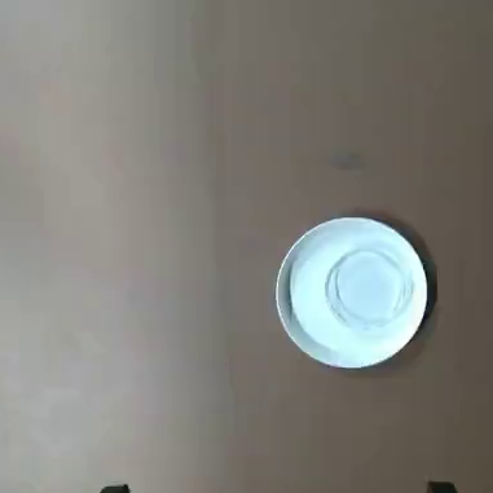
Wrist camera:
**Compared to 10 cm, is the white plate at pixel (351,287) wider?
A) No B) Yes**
B

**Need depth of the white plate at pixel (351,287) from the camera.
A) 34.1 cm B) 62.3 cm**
B

